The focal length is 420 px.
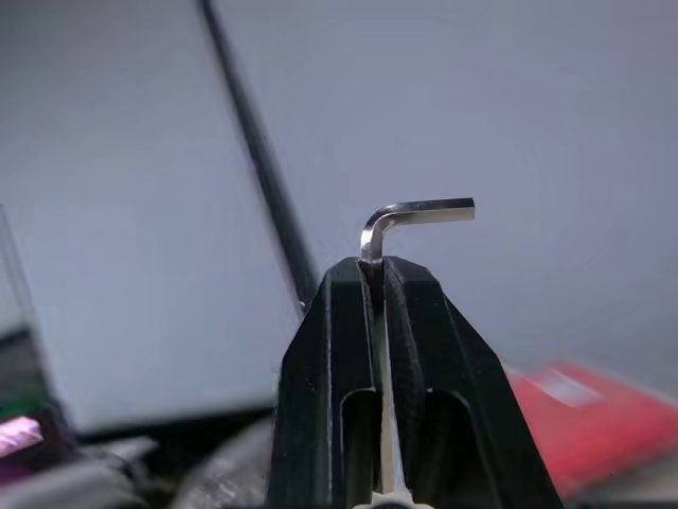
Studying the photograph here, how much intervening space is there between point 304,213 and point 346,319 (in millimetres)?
804

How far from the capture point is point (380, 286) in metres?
0.092

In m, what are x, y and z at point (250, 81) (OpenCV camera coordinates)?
(-0.175, -0.361, 0.872)

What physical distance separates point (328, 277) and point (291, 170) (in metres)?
0.805

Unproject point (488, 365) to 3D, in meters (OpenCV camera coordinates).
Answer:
(0.024, 0.017, 0.065)

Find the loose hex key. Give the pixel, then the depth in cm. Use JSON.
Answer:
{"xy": [414, 211], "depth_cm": 9.9}

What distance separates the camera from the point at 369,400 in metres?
0.060

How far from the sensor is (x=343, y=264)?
0.299 feet

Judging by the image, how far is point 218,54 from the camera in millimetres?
885

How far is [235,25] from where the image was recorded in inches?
34.12

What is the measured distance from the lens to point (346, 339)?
6.6cm

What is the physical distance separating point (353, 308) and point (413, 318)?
0.010 metres

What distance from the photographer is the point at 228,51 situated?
0.879m

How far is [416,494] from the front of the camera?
0.221ft
